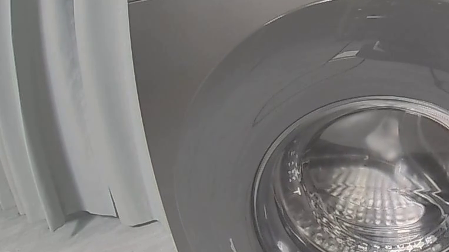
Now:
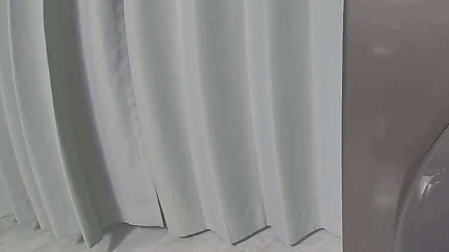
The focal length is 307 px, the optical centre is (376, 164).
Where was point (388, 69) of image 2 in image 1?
[159, 70]
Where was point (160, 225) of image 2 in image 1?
[113, 214]
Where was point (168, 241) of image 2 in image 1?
[120, 229]
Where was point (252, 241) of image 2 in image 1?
hidden
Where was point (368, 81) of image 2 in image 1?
[149, 81]
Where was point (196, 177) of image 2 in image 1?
[141, 170]
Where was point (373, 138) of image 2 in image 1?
[161, 128]
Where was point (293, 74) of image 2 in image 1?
hidden
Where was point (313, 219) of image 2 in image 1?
hidden
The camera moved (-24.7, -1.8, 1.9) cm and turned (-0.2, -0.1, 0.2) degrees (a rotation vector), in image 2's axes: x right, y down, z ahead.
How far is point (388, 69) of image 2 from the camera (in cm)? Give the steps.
Same point in image 1: (159, 70)
Lens distortion: too large to triangulate
Depth by eye ≈ 26.5 cm
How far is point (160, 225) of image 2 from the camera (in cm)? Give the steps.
Same point in image 1: (113, 214)
Lens distortion: too large to triangulate
Depth by eye ≈ 95.3 cm
